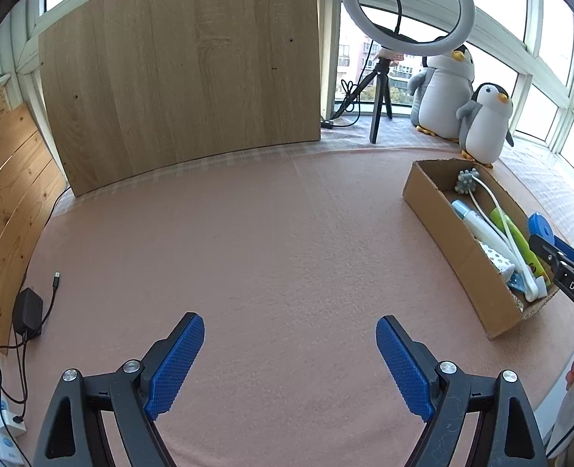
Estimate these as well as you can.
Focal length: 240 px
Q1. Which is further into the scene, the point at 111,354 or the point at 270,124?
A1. The point at 270,124

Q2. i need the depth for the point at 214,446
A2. Approximately 143mm

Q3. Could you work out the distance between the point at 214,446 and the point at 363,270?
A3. Approximately 236mm

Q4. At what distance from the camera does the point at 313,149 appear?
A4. Approximately 432mm

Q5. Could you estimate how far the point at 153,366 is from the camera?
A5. Approximately 65mm

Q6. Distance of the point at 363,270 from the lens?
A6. Approximately 262mm

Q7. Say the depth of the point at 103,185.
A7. Approximately 394mm

